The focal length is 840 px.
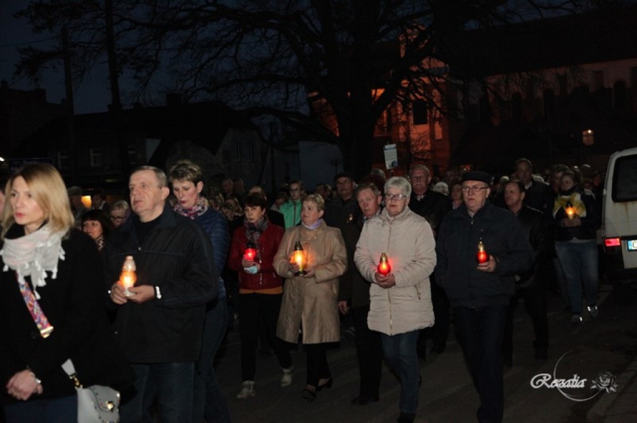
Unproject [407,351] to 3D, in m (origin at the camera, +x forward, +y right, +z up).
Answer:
(6.98, 0.74, -1.16)

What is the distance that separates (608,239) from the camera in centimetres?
1222

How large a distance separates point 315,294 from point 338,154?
2688 inches

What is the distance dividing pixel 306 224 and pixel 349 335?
401cm

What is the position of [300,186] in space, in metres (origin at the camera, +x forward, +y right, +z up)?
(15.20, -0.33, 0.45)

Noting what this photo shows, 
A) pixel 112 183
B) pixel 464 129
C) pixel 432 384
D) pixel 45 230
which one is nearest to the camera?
pixel 45 230

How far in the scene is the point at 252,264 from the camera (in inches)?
322

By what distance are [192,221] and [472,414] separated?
3325 mm

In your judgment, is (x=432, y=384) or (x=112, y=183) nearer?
(x=432, y=384)

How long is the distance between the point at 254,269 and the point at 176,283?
304 centimetres

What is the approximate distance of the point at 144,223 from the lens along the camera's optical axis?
534cm

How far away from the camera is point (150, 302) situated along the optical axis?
5074 mm

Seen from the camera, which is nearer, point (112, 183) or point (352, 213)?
point (352, 213)

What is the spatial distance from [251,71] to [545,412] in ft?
61.5

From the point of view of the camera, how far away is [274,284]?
8.60m

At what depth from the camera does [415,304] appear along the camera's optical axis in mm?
6988

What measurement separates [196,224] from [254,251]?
9.54 ft

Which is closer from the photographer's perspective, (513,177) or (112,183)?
(513,177)

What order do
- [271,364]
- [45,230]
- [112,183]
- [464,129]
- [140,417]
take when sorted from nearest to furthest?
[45,230]
[140,417]
[271,364]
[112,183]
[464,129]

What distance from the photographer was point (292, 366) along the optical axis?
29.8ft

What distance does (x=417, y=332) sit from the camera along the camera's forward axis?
23.0 feet

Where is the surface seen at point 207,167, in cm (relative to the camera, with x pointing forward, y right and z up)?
(6128, -808, 321)

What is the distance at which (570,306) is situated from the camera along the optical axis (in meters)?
12.4
